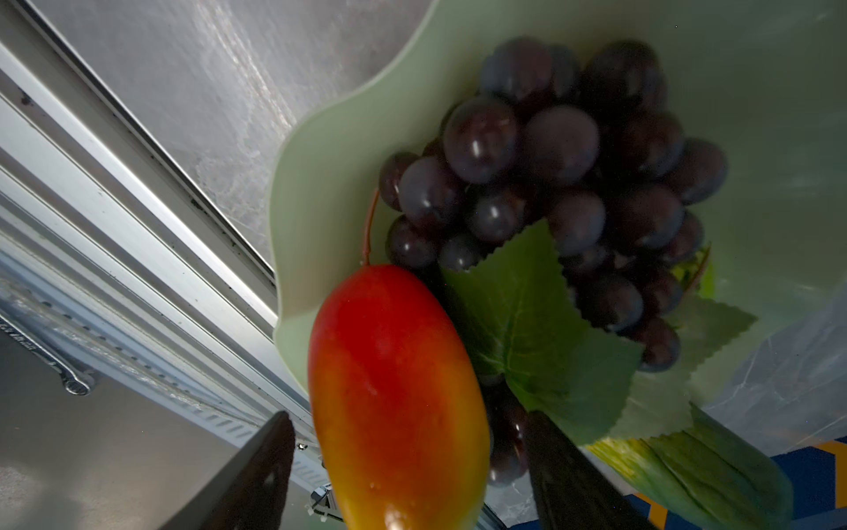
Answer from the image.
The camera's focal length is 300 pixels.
Assuming grippers parked at each side edge of the image and the closer one picks things up, will the left gripper pick up the green oblong fruit at (687, 476)?
=> No
If the camera were focused on the green oblong fruit at (687, 476), would switching to the red-yellow mango at (399, 389) mean focusing farther away?
=> No
The arm nudges the red-yellow mango at (399, 389) directly toward the green oblong fruit at (687, 476). In which image direction does the red-yellow mango at (399, 389) move, right or left?
=> Right
